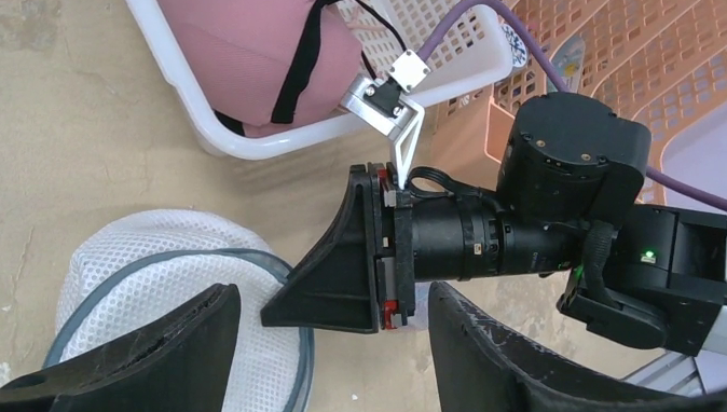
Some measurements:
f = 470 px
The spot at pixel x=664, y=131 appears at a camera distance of 25.8 inches.
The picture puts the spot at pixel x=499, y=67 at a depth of 18.4 inches.
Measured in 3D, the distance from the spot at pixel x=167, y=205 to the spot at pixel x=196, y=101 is 4.4 inches.
